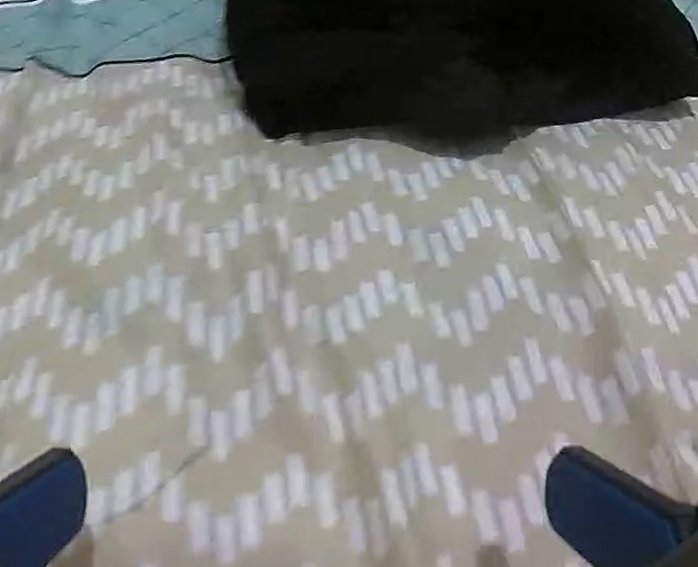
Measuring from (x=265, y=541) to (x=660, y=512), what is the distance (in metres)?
0.096

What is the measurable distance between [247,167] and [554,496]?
167mm

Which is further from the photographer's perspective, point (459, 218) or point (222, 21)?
point (222, 21)

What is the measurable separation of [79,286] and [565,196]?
0.556 ft

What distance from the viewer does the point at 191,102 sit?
286 millimetres

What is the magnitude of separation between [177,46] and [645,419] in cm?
24.8

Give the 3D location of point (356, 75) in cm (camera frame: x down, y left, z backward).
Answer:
(-7.8, -0.3, -26.7)

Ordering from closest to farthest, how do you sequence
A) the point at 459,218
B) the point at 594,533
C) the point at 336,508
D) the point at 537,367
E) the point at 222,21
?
1. the point at 594,533
2. the point at 336,508
3. the point at 537,367
4. the point at 459,218
5. the point at 222,21

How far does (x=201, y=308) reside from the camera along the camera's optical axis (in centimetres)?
21.3

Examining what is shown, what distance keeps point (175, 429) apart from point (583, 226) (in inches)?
5.98

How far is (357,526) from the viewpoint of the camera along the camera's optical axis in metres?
0.169

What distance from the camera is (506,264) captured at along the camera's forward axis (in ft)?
0.765

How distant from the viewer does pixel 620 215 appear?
0.820 feet

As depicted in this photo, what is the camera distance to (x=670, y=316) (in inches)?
8.59

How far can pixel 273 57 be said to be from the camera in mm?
271

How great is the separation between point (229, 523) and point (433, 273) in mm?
102

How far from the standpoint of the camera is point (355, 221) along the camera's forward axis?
0.803ft

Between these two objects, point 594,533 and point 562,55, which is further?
point 562,55

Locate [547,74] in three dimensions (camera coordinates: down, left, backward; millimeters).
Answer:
(-84, -80, -279)

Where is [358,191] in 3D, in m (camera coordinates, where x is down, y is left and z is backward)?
(-0.032, -0.003, -0.254)

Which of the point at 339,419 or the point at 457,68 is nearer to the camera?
the point at 339,419

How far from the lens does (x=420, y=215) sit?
248mm

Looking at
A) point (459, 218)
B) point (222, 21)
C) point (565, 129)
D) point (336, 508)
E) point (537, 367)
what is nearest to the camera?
point (336, 508)
